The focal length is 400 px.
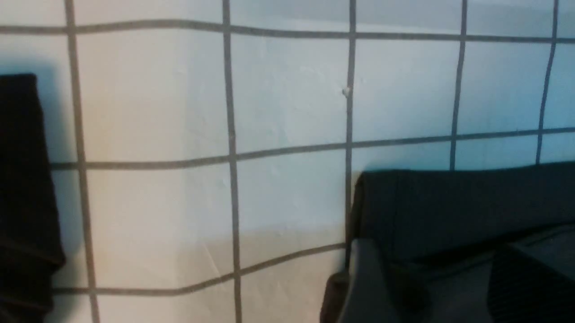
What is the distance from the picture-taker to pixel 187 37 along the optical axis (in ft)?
0.40

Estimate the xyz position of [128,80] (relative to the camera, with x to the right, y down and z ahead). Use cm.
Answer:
(-4.6, -2.5, 11.8)

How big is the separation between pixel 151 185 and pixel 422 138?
0.10 meters

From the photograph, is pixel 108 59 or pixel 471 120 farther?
pixel 471 120

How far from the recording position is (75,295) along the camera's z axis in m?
0.12

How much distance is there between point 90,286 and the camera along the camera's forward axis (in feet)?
0.41

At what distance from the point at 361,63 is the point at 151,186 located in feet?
0.27

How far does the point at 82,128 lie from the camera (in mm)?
116

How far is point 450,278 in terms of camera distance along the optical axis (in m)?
0.17

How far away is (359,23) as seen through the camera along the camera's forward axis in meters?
0.14

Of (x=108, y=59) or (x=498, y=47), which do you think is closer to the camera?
(x=108, y=59)

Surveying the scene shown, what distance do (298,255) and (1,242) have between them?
89mm

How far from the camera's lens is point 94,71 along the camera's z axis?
0.377 ft

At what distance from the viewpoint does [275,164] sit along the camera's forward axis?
0.456 ft

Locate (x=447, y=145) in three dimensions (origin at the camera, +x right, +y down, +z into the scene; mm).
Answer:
(64, -8, 164)

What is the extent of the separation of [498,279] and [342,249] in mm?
55

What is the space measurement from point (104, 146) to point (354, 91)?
8.4 centimetres

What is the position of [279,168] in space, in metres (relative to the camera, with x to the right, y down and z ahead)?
(-0.003, 0.001, 0.140)

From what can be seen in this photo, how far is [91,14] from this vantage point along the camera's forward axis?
0.11 metres

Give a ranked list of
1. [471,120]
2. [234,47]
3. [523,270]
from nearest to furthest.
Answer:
[523,270]
[234,47]
[471,120]

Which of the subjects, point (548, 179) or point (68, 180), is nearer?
point (68, 180)

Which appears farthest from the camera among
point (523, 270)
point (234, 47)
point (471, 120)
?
point (471, 120)

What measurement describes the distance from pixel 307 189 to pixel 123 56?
0.07 meters
